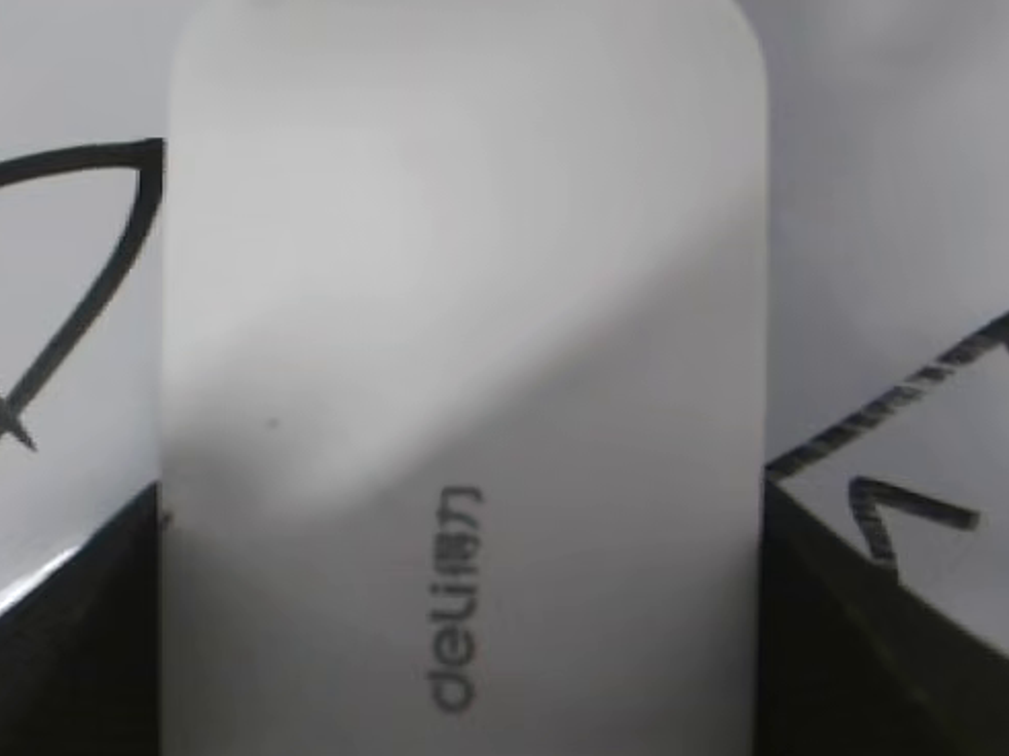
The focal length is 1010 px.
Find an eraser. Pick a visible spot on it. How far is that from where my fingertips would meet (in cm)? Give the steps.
Where the fingertips would meet: pixel (453, 541), depth ≈ 12.1 cm
Eraser: pixel (459, 348), depth ≈ 10.0 cm
Ahead = object depth - fingertip depth = 10.0 - 12.1 = -2.1 cm
Right of the fingertips ≈ 0.1 cm
Down from the fingertips ≈ -2.4 cm
Distance = √(ahead² + right² + down²) = √((-2.1)² + 0.1² + (-2.4)²) = 3.2 cm
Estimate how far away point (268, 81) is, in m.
0.101
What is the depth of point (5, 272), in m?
0.139
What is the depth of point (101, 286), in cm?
13.9
